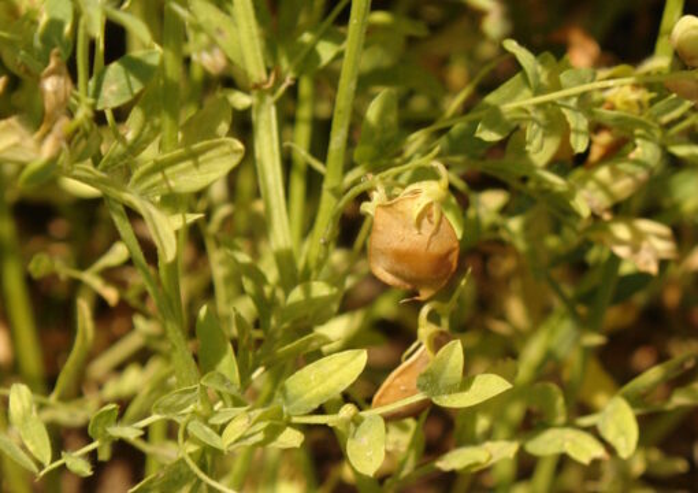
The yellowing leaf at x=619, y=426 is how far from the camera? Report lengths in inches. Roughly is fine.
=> 9 in
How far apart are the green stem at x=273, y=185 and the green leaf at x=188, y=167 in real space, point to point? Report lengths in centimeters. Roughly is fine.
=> 2 cm
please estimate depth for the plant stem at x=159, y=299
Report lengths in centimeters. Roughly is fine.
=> 21 cm
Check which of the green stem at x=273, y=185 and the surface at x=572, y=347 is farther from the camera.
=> the surface at x=572, y=347
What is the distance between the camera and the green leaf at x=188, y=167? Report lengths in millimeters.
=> 201 mm
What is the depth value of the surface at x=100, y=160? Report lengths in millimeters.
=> 200 mm
